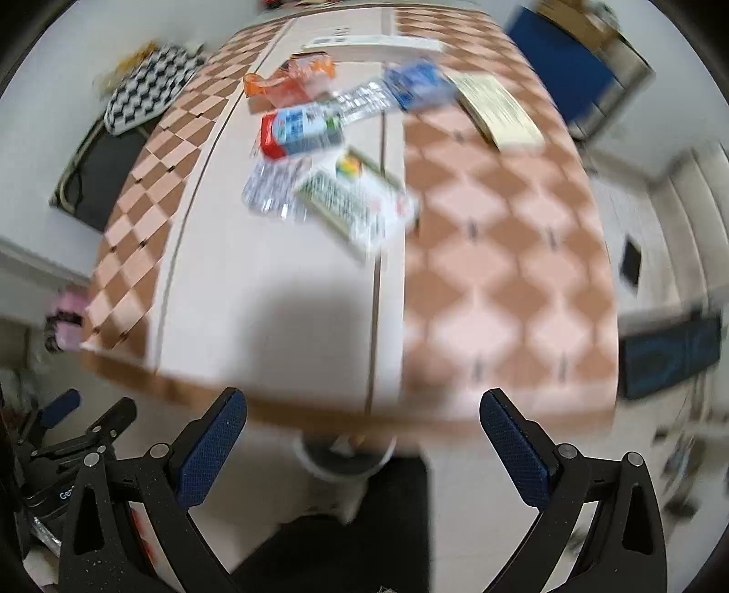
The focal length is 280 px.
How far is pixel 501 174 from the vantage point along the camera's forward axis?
0.743 ft

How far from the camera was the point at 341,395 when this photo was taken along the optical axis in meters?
0.209

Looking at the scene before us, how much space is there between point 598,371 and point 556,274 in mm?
98

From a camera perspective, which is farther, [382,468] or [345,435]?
[382,468]

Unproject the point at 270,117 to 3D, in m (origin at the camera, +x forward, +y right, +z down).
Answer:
(0.248, -0.101, -0.212)

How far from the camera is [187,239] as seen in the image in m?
0.257

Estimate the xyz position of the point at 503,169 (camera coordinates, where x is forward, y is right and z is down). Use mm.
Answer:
(227, 138, -135)

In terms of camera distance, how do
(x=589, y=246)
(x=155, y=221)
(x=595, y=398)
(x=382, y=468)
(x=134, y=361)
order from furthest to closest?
(x=382, y=468), (x=155, y=221), (x=134, y=361), (x=589, y=246), (x=595, y=398)

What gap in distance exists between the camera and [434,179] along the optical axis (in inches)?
9.17

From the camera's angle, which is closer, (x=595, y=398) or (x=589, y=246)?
(x=595, y=398)

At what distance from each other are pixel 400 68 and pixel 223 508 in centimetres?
145.4

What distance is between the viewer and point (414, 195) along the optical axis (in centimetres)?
23.2

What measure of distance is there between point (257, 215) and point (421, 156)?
16.8 cm

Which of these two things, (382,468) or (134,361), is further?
(382,468)

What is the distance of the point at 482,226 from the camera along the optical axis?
0.719 ft

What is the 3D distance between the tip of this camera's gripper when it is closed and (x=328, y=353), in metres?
0.091

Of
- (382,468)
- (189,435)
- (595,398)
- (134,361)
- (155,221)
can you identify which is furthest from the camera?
(382,468)

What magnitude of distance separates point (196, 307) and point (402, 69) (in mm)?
380

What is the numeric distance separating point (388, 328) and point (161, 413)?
127.9cm

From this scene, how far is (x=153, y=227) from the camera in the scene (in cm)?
27.2

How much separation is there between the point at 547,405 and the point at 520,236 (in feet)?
0.478

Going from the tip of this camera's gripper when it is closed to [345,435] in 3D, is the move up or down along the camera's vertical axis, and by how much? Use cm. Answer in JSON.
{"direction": "down", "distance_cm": 6.2}

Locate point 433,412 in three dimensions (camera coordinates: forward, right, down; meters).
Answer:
(0.198, 0.054, 0.079)

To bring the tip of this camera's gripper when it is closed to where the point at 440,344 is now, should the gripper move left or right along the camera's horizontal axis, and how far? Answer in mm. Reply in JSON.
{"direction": "right", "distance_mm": 58}

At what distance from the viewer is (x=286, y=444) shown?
0.892 meters

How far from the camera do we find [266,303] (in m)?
0.230

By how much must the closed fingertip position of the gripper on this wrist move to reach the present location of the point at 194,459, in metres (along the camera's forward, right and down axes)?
(-0.063, -0.053, 0.010)
